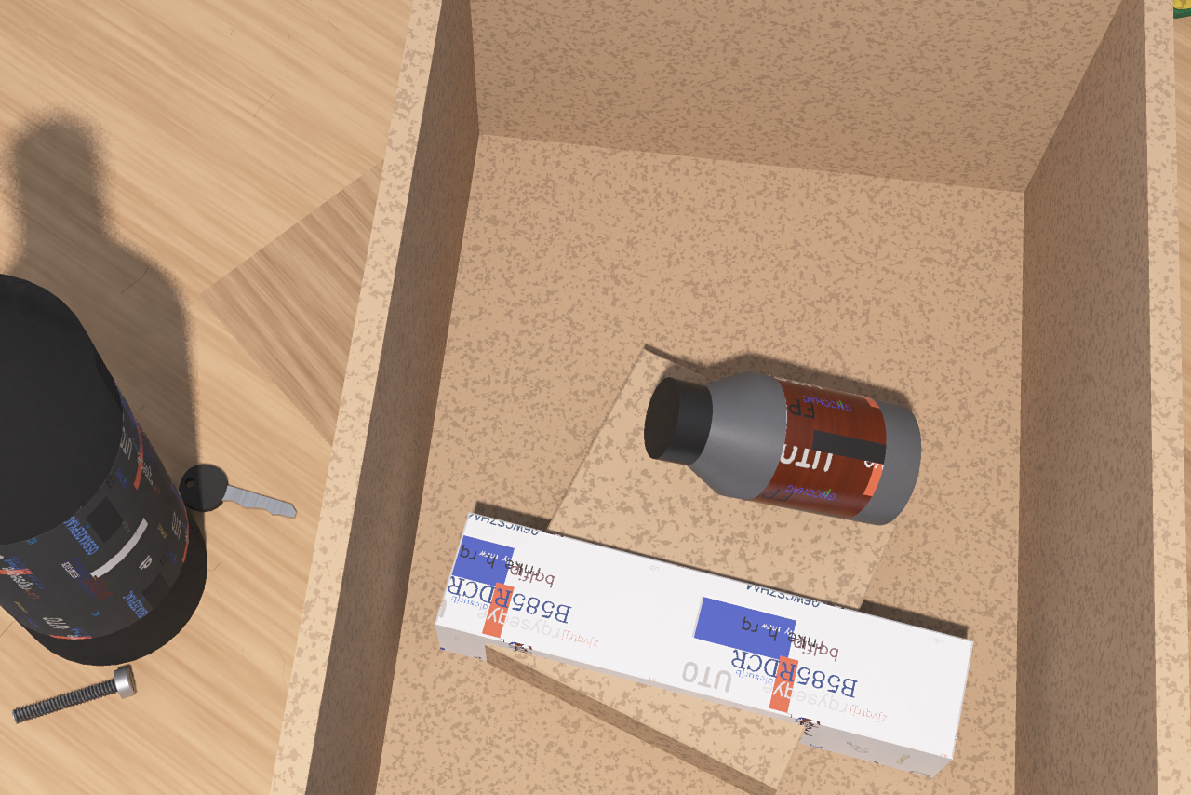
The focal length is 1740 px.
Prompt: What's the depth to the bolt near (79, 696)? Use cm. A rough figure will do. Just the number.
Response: 66

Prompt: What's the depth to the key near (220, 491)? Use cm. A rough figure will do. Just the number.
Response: 70

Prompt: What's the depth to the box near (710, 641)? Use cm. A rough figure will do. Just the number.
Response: 64

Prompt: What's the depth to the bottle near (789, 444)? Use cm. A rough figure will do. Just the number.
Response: 62

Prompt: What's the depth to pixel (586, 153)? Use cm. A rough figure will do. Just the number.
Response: 77

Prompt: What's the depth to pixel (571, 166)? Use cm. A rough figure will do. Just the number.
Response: 76

